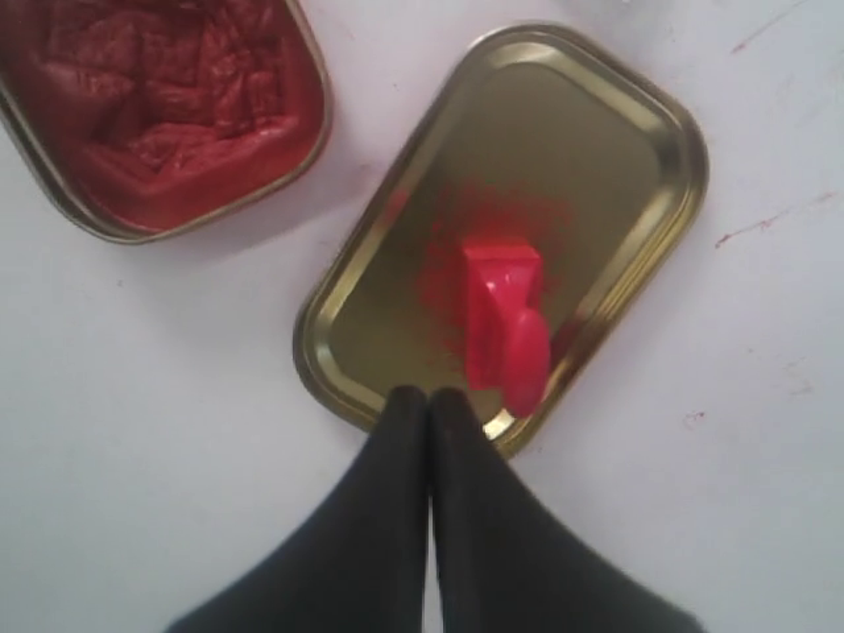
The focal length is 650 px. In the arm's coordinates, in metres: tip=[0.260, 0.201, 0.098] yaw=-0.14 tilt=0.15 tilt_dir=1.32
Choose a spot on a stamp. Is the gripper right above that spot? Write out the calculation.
Stamp: at (503, 309)
Where the gripper would land: (415, 335)
Gap right in the image ≈ 0.020 m
Gap up in the image ≈ 0.020 m
Image right, in the arm's axes = (cos(yaw), sin(yaw)) = (cos(-0.14), sin(-0.14)) = (0.990, -0.140)
Image up, in the arm's axes = (-sin(yaw), cos(yaw)) = (0.140, 0.990)
Move = gap right · image right + gap up · image up = 0.020 · (0.990, -0.140) + 0.020 · (0.140, 0.990) = (0.023, 0.017) m
Target = tip + move = (0.260, 0.201) + (0.023, 0.017) = (0.283, 0.218) m
Distance to move = √(0.023² + 0.017²) = 0.029 m
Lined up (within 0.02 m)? 0.029 ≥ 0.02, so no
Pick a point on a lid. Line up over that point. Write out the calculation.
Lid: at (567, 144)
Where the gripper would land: (415, 335)
Gap right in the image ≈ 0.045 m
Gap up in the image ≈ 0.062 m
Image right, in the arm's axes = (cos(yaw), sin(yaw)) = (cos(-0.14), sin(-0.14)) = (0.990, -0.140)
Image up, in the arm's axes = (-sin(yaw), cos(yaw)) = (0.140, 0.990)
Move = gap right · image right + gap up · image up = 0.045 · (0.990, -0.140) + 0.062 · (0.140, 0.990) = (0.053, 0.055) m
Target = tip + move = (0.260, 0.201) + (0.053, 0.055) = (0.313, 0.256) m
Distance to move = √(0.053² + 0.055²) = 0.076 m
Lined up to begin with (within 0.02 m)? 0.076 ≥ 0.02, so no
